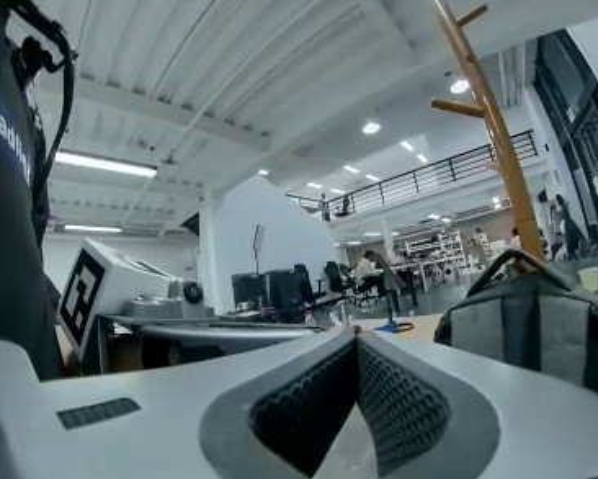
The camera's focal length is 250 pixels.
<question>The surface at [557, 62] is how far from the camera?
[1] 6.2 feet
[2] 13.1 feet</question>
<answer>[1] 6.2 feet</answer>
<question>the depth at the surface at [219, 111]?
[1] 12.3 feet
[2] 7.7 feet</question>
<answer>[2] 7.7 feet</answer>
<question>Please give distance of the surface at [425, 118] from the surface at [219, 111].
[1] 18.0 feet
[2] 12.6 feet</question>
<answer>[2] 12.6 feet</answer>
<question>How far into the scene is the surface at [340, 229], counting from the camera?
[1] 58.1 feet
[2] 33.0 feet
[3] 18.7 feet</question>
<answer>[3] 18.7 feet</answer>
<question>Which lies at a shorter distance from the camera: the surface at [425, 118] or the surface at [299, 118]?
[1] the surface at [299, 118]
[2] the surface at [425, 118]</question>
<answer>[1] the surface at [299, 118]</answer>
<question>How far does the surface at [561, 84] lie from the point of view of this shot?
[1] 9.8 feet
[2] 3.3 feet
[3] 6.9 feet
[4] 4.8 feet</question>
<answer>[3] 6.9 feet</answer>
<question>Is the surface at [227, 236] nearer than 7 feet to the camera or not?
[1] No
[2] Yes</question>
<answer>[1] No</answer>
<question>How much distance lies between the surface at [557, 62] and the surface at [299, 118], point to point?
[1] 13.9 feet
[2] 27.8 feet
[3] 19.6 feet</question>
<answer>[1] 13.9 feet</answer>
